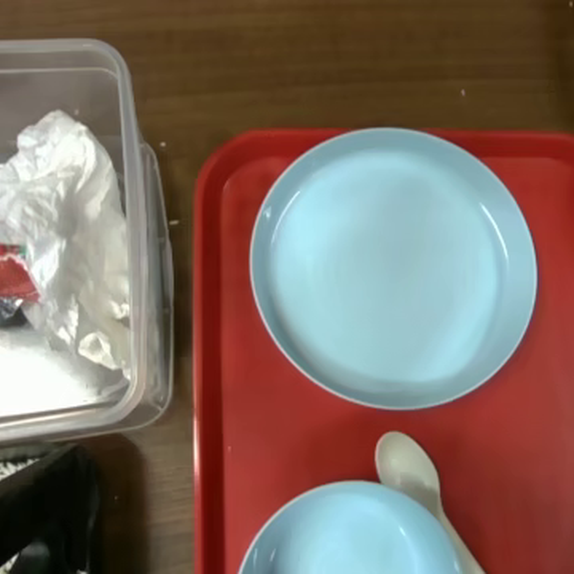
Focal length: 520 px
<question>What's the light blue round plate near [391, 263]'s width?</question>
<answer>About 18.5 cm across.</answer>
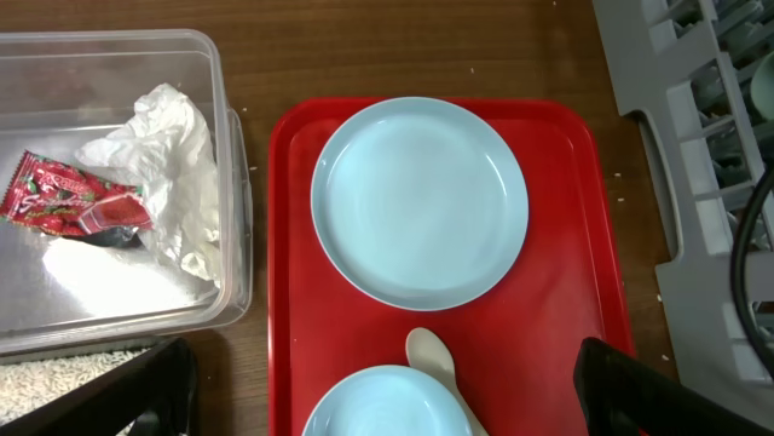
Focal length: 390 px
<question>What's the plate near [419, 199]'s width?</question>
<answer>About 18.5 cm across.</answer>
